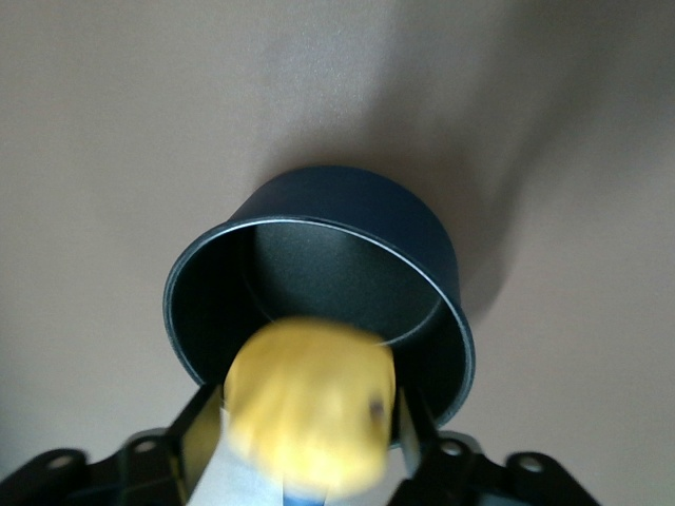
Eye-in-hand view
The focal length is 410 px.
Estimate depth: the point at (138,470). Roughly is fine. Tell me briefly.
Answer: Approximately 10 cm.
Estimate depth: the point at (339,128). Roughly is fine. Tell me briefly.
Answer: Approximately 24 cm.
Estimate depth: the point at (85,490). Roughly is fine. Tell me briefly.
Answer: Approximately 10 cm.
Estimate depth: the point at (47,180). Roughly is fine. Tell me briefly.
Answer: Approximately 31 cm.
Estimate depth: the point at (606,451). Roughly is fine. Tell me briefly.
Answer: Approximately 32 cm.
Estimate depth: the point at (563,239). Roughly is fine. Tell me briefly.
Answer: Approximately 24 cm.
